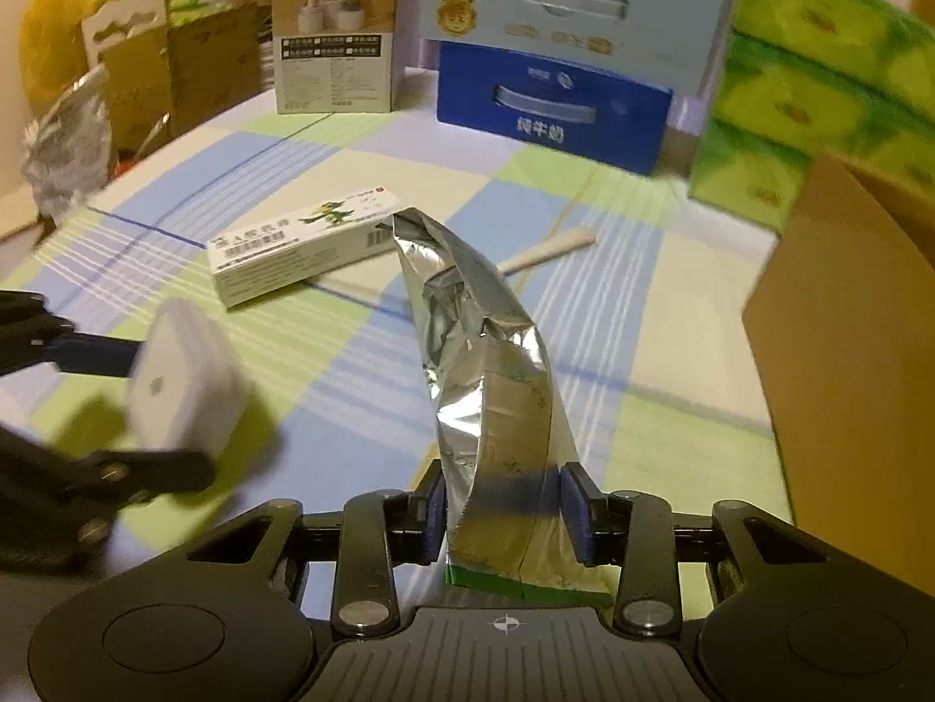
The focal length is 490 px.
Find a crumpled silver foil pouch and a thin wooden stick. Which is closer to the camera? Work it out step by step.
Crumpled silver foil pouch: pixel (490, 402), depth ≈ 11.3 cm
Thin wooden stick: pixel (549, 252), depth ≈ 31.1 cm
Comparison: 11.3 < 31.1
Closer to the camera: crumpled silver foil pouch
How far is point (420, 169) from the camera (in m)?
0.374
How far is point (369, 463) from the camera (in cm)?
19.5
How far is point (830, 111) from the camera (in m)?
0.289
